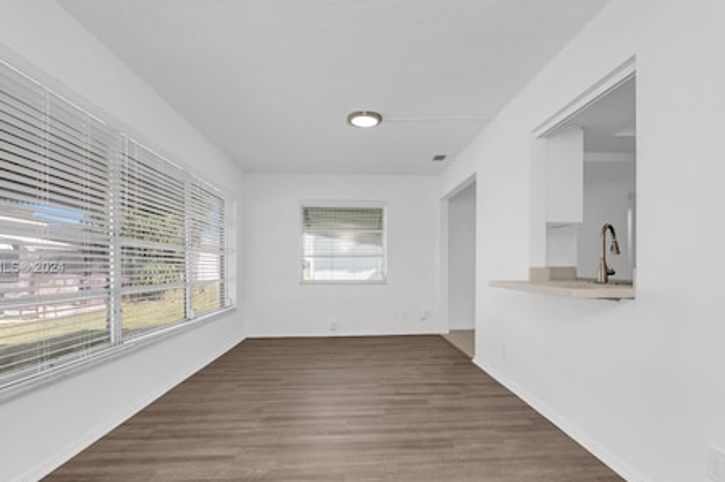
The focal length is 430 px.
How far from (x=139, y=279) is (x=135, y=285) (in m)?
0.10

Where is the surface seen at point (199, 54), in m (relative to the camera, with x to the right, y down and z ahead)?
(-1.12, -1.28, 3.09)

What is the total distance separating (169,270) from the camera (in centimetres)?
404

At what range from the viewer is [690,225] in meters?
1.80

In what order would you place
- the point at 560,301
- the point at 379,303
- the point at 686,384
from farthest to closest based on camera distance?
the point at 379,303 > the point at 560,301 > the point at 686,384

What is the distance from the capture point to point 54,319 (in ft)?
7.99

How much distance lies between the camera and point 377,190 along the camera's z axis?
23.2 ft

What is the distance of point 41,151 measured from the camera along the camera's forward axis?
241 centimetres

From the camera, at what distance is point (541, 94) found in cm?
321

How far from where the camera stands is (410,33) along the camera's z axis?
2762 millimetres

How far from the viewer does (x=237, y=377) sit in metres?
4.31

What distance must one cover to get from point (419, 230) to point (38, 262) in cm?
544

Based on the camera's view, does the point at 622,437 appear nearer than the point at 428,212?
Yes

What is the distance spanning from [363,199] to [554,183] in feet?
13.1

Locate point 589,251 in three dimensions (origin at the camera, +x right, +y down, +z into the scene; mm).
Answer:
(3716, 190, 6859)

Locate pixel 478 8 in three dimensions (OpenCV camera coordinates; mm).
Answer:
(663, -1308, 2503)

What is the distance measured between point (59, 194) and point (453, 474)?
271cm

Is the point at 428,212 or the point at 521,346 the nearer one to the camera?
the point at 521,346

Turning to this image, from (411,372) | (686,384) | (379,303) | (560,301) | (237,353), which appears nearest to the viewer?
(686,384)

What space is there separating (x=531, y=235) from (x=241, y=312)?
4.67m

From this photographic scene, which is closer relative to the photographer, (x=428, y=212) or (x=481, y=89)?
(x=481, y=89)

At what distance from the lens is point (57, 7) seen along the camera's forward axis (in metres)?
2.54

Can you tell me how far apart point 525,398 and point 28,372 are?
3.33 m
